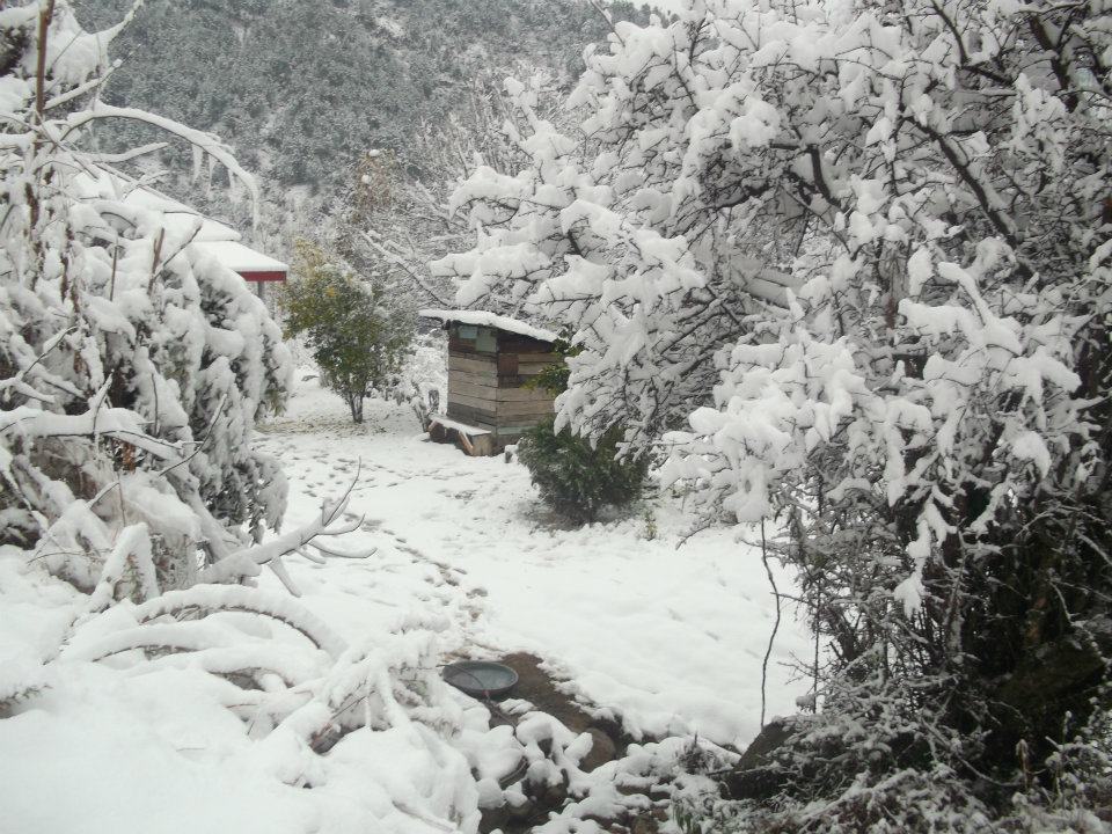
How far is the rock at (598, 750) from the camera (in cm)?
396.7
